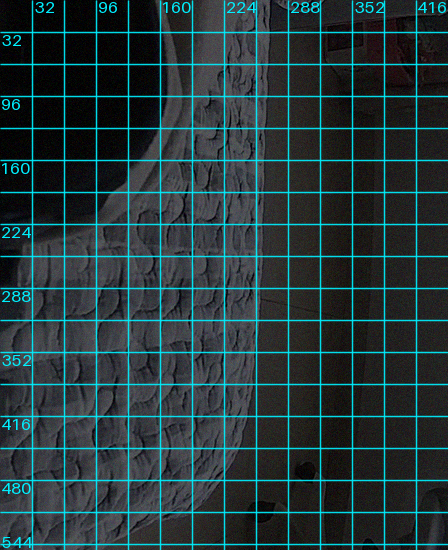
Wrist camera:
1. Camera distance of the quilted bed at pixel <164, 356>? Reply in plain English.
The distance from the camera to the quilted bed at pixel <164, 356> is 31 cm.
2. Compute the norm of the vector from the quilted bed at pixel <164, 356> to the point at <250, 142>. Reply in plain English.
Taking depth into account, the quilted bed at pixel <164, 356> and the point at <250, 142> are 17 cm apart.
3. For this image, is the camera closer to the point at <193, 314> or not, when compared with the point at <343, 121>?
yes
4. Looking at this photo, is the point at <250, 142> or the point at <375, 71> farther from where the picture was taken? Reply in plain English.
Of the pair the point at <250, 142> and the point at <375, 71>, the one farther out is the point at <375, 71>.
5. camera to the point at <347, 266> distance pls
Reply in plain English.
The distance between the lens and the point at <347, 266> is 222 cm.
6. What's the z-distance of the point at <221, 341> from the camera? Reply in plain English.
Along the camera's viewing axis, the point at <221, 341> is 36 cm out.
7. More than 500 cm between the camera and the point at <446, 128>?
no
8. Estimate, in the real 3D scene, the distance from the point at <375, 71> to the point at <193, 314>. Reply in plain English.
The distance of the point at <375, 71> from the point at <193, 314> is about 192 cm.
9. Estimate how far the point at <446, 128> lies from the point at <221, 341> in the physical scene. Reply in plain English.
The point at <221, 341> and the point at <446, 128> sit about 203 cm from each other.
